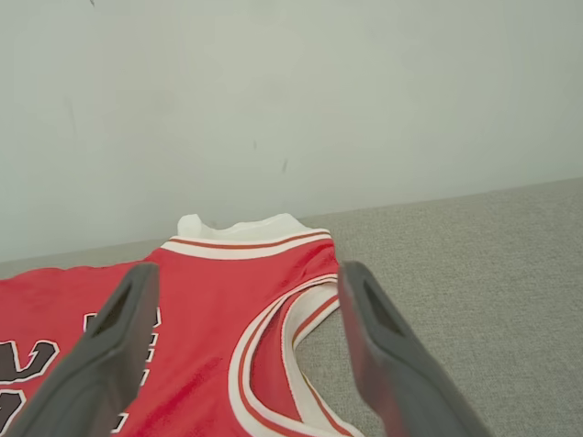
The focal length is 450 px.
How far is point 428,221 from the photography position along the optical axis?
0.389 m

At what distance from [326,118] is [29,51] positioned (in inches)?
14.78

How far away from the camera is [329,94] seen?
545 mm

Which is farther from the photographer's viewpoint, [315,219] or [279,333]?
[315,219]

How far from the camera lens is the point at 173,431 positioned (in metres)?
0.225

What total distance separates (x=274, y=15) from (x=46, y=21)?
272 millimetres

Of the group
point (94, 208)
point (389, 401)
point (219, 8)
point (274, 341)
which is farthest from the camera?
point (94, 208)

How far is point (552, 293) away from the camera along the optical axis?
0.917ft

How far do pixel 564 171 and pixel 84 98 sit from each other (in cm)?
60.4

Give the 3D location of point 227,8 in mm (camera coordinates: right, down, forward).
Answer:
(-72, -235, 505)

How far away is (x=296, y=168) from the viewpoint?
1.950 feet

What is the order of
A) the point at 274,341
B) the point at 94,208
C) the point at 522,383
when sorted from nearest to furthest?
the point at 522,383, the point at 274,341, the point at 94,208

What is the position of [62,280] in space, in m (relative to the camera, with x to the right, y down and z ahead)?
(-0.204, 0.056, 0.389)

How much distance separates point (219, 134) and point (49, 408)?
531 millimetres

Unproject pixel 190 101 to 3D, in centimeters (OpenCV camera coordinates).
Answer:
(-12.6, -14.5, 55.7)

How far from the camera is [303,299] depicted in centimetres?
29.5

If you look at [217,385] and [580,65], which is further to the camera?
[580,65]

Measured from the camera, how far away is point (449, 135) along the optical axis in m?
0.562

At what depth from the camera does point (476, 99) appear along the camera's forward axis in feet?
1.770

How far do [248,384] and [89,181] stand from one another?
482mm

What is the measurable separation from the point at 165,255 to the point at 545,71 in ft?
1.502

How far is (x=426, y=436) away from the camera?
0.069m

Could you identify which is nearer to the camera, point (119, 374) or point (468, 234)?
point (119, 374)
